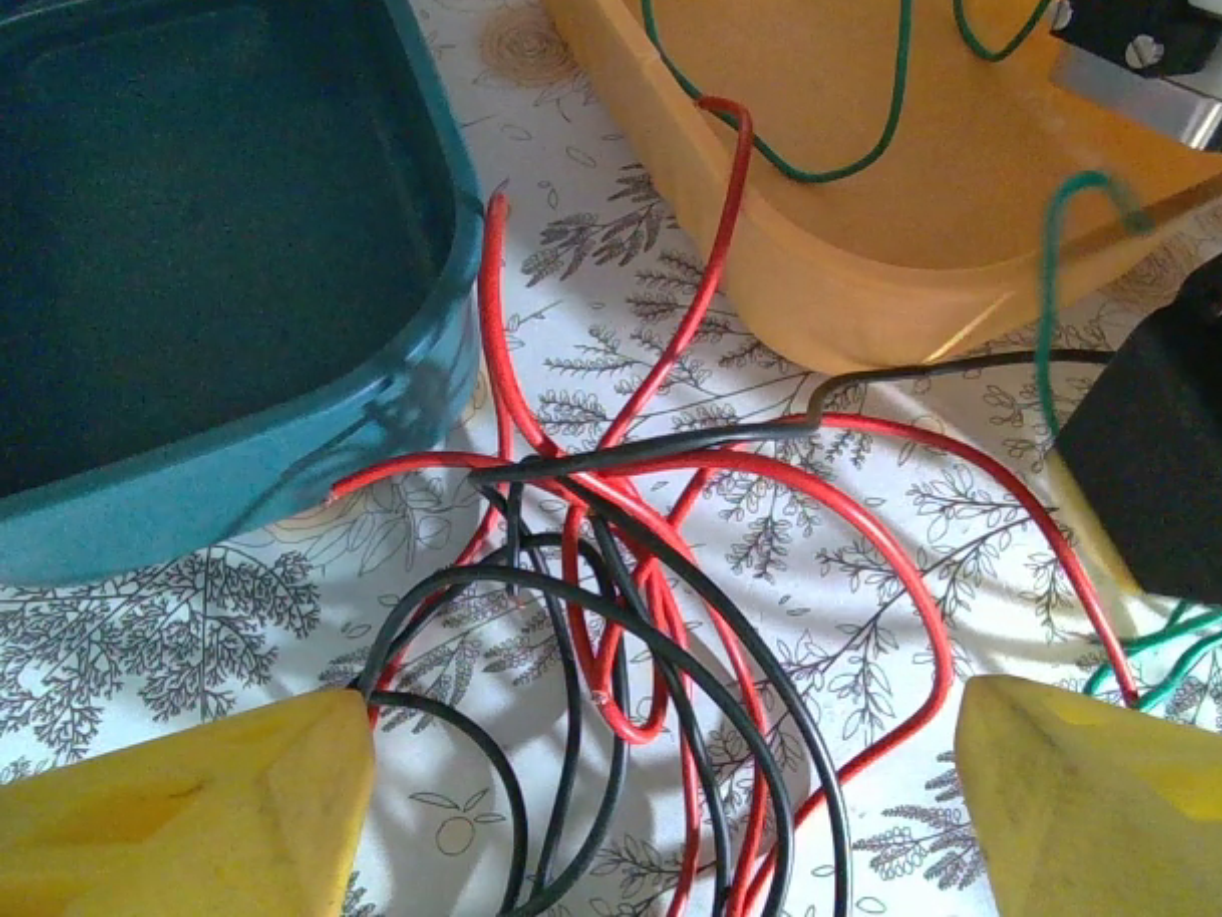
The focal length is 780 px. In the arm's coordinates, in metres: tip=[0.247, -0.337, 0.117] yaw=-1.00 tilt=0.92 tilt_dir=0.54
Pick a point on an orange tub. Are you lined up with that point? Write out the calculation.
Orange tub: pixel (863, 295)
Where the gripper would land if lowered straight down: (643, 773)
Gap right in the image ≈ 0.046 m
Gap up in the image ≈ 0.090 m
Image right, in the arm's axes = (cos(yaw), sin(yaw)) = (cos(-1.00), sin(-1.00)) = (0.540, -0.841)
Image up, in the arm's axes = (-sin(yaw), cos(yaw)) = (0.841, 0.540)
Move = gap right × image right + gap up × image up = 0.046 × (0.540, -0.841) + 0.090 × (0.841, 0.540) = (0.101, 0.010) m
Goal = tip + move = (0.247, -0.337) + (0.101, 0.010) = (0.348, -0.327) m
Length of the move = √(0.101² + 0.010²) = 0.101 m
Lined up (within 0.02 m)? 0.101 ≥ 0.02, so no
